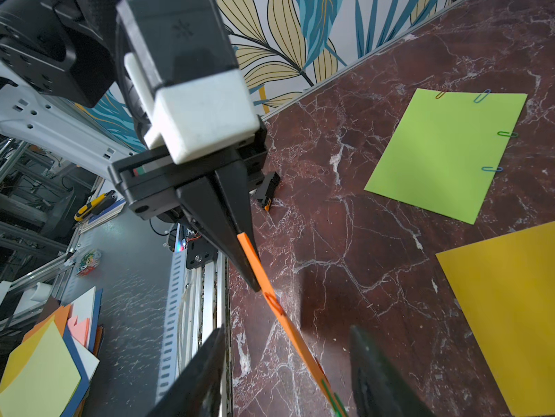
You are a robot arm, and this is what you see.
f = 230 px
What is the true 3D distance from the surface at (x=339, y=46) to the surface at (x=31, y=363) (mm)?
960 mm
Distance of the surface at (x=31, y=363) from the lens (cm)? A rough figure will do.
51 cm
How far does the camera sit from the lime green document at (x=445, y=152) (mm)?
341 mm
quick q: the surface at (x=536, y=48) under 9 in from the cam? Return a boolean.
false
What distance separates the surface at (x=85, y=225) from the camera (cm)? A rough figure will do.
77 cm
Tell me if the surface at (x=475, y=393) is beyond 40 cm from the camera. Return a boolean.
false
